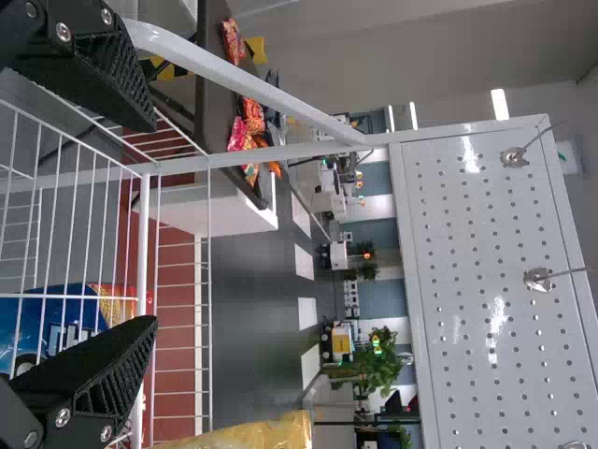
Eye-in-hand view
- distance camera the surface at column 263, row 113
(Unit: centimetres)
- That's 164.7 cm.
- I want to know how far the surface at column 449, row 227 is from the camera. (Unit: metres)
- Roughly 0.432 m from the viewpoint.
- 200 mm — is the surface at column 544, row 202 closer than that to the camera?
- No
